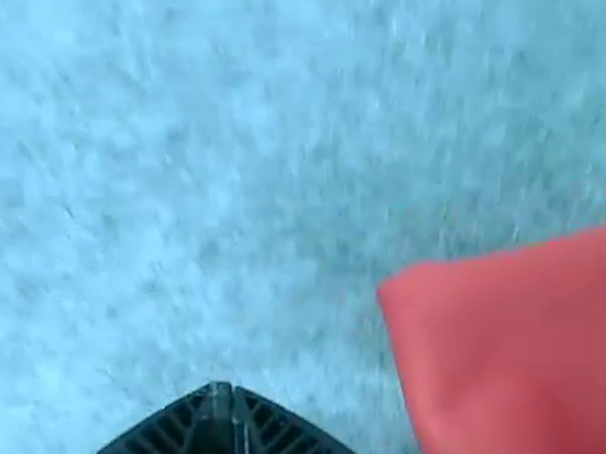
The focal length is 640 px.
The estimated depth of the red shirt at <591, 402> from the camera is 162 mm.
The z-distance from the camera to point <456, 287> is 158 mm.
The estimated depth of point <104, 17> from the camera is 150 mm.
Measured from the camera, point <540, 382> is 161 mm away.
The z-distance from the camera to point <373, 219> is 157 mm.
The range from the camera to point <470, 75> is 156 mm.
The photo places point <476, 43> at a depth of 155 mm.
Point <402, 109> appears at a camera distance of 155 mm.
